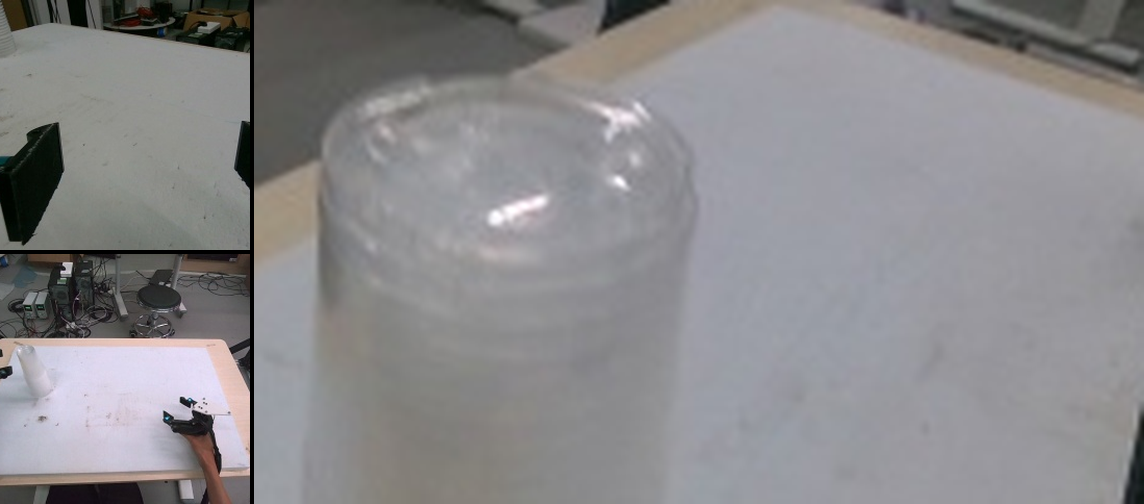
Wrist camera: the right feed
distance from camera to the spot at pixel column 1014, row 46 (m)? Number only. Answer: 3.027
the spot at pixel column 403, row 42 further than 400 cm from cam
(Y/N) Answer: N
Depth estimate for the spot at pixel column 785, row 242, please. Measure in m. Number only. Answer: 0.517
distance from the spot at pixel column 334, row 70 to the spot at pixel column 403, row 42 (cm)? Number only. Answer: 24.3
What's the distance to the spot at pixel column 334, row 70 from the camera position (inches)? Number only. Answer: 84.8
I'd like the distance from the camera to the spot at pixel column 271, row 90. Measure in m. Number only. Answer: 2.029
